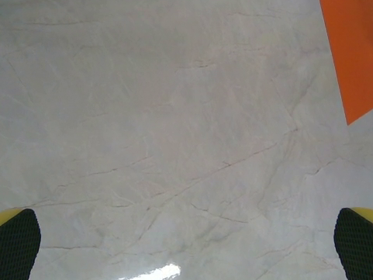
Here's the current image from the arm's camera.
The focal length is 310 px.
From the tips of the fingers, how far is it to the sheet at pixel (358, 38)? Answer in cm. 39.5 centimeters
